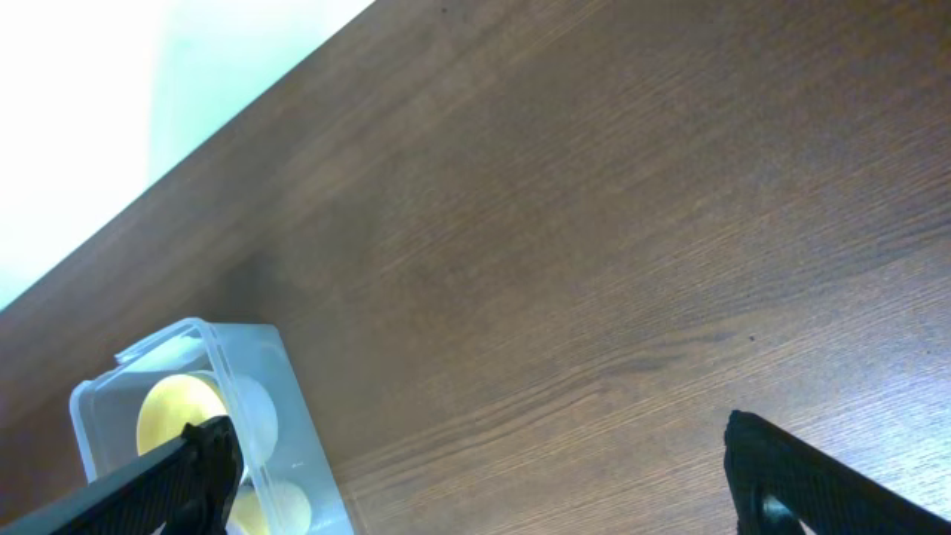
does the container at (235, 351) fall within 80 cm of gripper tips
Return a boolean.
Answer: True
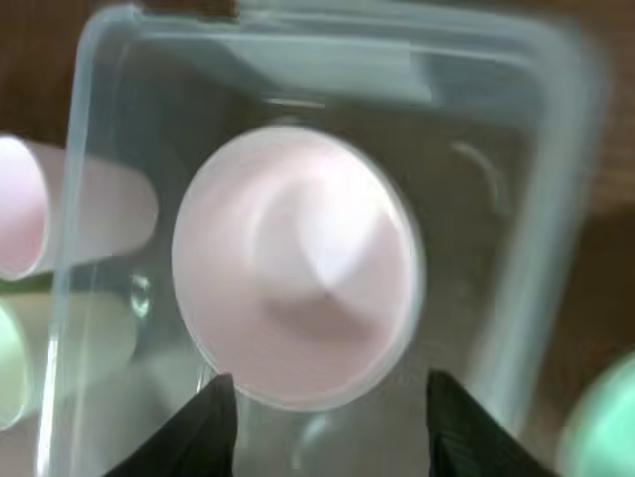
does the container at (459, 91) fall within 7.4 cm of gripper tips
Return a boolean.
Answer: False
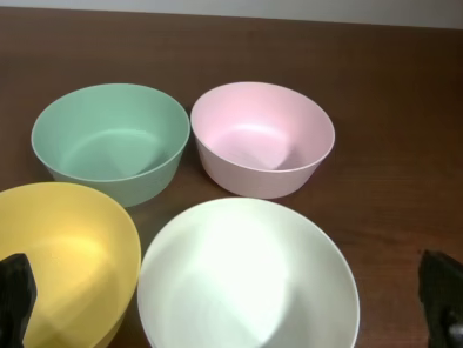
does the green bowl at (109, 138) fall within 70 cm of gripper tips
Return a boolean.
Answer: True
